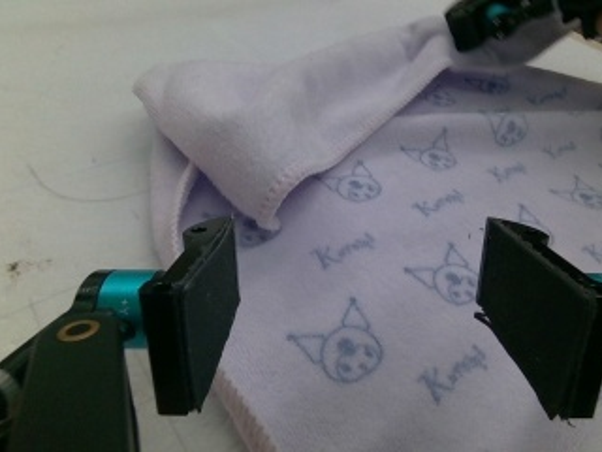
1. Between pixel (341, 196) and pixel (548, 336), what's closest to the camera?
It looks like pixel (548, 336) is nearer.
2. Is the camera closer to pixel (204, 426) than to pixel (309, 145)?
yes
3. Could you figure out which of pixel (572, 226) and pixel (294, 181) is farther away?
Pixel (572, 226) sits farther back.
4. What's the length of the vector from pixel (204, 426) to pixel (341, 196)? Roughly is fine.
0.10 m
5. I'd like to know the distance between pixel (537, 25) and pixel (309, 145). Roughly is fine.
Somewhere around 0.17 m.
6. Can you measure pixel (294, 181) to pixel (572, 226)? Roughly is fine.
It's about 0.13 m.
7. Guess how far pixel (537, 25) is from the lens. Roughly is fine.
About 0.24 m.
